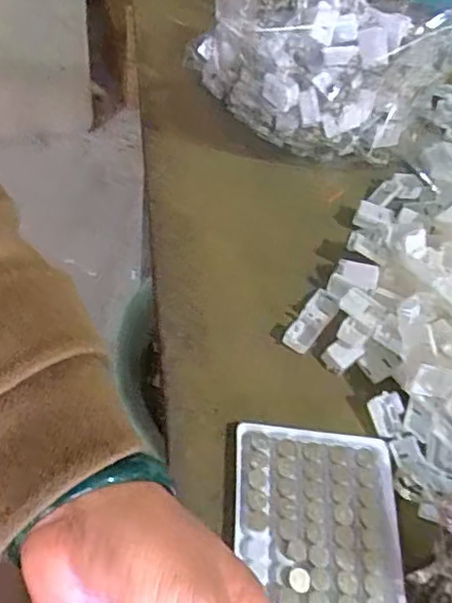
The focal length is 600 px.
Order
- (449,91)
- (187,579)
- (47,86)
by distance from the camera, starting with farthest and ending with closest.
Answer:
(47,86)
(449,91)
(187,579)

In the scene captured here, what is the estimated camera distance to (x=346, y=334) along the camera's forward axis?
1.319ft

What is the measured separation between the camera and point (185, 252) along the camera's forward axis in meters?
0.447

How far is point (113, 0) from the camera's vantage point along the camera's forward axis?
4.560ft

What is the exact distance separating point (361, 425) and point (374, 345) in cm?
5.6

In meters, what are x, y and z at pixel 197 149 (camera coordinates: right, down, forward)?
(-0.025, -0.129, 0.498)

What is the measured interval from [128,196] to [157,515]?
3.949ft

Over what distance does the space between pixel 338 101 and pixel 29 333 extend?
0.293 m

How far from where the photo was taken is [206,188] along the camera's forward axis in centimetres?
48.0

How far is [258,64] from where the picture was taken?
0.451 m

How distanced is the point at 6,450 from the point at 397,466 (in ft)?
0.791

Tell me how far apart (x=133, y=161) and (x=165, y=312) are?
1089 mm

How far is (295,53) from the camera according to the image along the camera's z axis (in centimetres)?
43.4

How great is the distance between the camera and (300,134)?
1.496ft

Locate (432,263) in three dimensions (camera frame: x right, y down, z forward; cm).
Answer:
(13.8, -2.7, 41.2)

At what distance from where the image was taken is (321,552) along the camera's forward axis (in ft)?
1.112

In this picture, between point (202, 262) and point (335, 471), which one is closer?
point (335, 471)

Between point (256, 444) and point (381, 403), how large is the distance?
0.086 metres

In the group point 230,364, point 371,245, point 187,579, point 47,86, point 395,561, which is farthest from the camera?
point 47,86

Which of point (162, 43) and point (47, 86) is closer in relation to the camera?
point (162, 43)

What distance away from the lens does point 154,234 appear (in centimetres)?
45.1

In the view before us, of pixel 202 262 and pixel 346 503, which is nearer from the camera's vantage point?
pixel 346 503

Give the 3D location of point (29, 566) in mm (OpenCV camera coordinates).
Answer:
(-74, 99, 224)
